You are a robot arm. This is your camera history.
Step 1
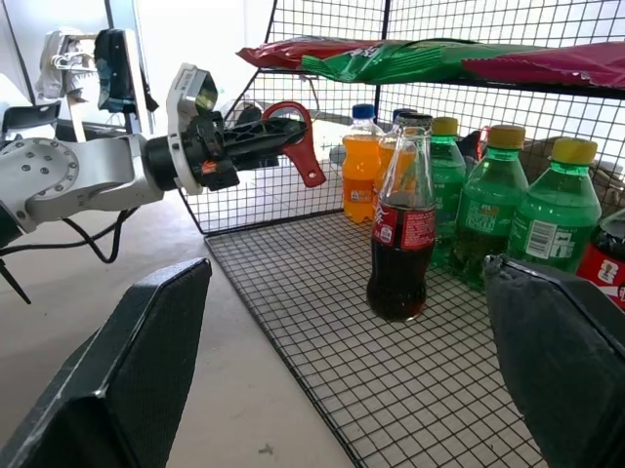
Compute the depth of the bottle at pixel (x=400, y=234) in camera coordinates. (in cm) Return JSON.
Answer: {"result_cm": 31.7}
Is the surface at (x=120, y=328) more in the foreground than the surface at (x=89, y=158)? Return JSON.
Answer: {"result": true}
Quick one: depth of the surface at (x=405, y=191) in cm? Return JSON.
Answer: {"result_cm": 31.5}
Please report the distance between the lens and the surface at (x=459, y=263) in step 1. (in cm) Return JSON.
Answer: {"result_cm": 40.4}
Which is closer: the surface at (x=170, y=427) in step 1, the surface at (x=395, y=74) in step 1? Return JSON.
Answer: {"result": "surface at (x=170, y=427) in step 1"}
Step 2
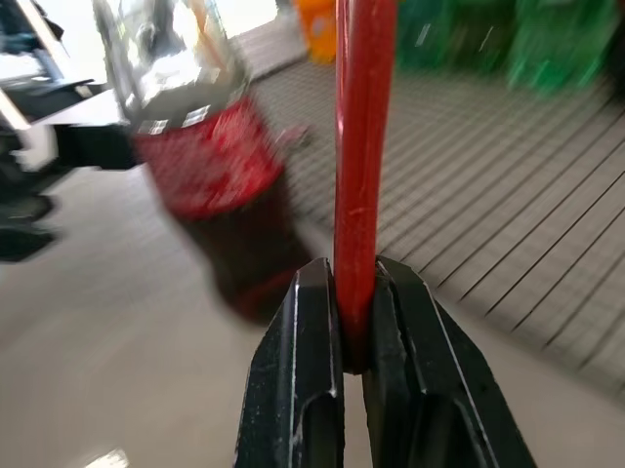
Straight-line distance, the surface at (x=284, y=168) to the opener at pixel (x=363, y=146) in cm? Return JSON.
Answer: {"result_cm": 10.1}
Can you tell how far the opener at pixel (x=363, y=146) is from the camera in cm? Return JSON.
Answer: {"result_cm": 6.4}
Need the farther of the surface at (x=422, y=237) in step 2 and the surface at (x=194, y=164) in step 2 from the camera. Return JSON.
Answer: {"result": "surface at (x=422, y=237) in step 2"}
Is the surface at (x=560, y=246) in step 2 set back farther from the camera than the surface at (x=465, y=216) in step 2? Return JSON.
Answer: {"result": false}
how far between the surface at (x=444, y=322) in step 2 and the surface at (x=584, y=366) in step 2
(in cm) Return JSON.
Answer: {"result_cm": 13.1}
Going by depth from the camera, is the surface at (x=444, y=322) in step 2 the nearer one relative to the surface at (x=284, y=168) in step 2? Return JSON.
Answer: {"result": true}
